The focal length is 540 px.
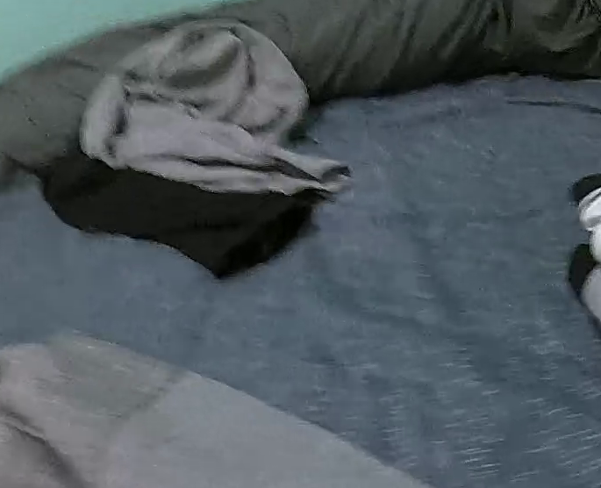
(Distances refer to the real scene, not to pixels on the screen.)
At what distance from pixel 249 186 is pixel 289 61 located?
0.300 m

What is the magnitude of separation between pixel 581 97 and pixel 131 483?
0.790 metres

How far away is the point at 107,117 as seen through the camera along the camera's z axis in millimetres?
768

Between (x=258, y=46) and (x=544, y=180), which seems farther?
(x=258, y=46)

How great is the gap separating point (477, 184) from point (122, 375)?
0.426m

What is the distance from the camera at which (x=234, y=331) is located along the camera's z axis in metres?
0.465

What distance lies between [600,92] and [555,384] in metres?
0.622

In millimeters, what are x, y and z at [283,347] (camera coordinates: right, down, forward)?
(-14, 83, 433)

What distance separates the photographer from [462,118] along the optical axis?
763 millimetres

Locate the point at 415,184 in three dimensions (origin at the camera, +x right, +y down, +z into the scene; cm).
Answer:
(13.1, -7.2, 62.3)

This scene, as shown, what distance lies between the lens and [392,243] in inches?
20.81

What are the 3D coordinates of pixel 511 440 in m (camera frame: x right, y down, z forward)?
(0.133, 0.122, 0.304)

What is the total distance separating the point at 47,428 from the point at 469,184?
0.494m

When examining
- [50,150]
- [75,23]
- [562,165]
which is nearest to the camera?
[562,165]

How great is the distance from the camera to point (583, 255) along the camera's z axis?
1.240 ft

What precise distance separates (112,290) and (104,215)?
165 mm

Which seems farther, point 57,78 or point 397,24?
point 57,78

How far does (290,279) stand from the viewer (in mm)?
513

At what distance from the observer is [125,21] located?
110.4 cm

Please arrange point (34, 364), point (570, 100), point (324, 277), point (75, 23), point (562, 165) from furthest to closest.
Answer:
point (75, 23) > point (570, 100) > point (562, 165) > point (324, 277) > point (34, 364)

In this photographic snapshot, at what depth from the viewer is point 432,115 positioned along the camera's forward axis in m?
0.791

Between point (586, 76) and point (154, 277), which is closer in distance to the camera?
point (154, 277)

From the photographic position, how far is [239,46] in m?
0.834
